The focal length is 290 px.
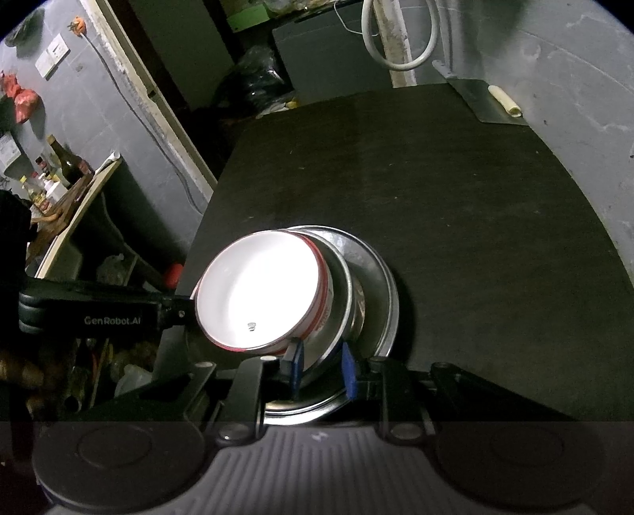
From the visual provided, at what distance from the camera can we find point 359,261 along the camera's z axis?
0.210 metres

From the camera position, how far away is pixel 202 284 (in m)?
0.172

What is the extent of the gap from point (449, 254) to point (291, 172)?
235 millimetres

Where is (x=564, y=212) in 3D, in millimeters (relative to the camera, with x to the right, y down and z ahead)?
(243, -59, 216)

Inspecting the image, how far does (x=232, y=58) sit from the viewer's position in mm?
1461

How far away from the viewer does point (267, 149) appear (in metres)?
0.431

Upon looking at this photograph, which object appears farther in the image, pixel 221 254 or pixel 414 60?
pixel 414 60

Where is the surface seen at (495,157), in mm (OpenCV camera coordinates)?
(204, -134, 283)

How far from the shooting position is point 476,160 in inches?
11.35

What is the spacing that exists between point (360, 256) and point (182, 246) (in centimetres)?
118.5

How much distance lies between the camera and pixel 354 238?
0.217 m

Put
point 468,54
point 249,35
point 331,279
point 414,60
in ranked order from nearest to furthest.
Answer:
point 331,279, point 468,54, point 414,60, point 249,35

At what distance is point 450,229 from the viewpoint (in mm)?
249

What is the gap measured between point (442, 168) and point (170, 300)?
296 mm

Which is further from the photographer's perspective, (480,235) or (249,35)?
(249,35)

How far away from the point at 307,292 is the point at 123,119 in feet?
3.141

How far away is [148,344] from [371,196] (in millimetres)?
1161

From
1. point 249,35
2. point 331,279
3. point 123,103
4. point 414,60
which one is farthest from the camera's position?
point 249,35

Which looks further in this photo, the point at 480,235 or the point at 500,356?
the point at 480,235

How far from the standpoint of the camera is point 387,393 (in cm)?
7.2

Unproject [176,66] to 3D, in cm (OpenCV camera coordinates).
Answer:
(-75.6, -106.5, 110.8)

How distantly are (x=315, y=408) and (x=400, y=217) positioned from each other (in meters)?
0.194

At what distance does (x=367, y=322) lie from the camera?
187 mm
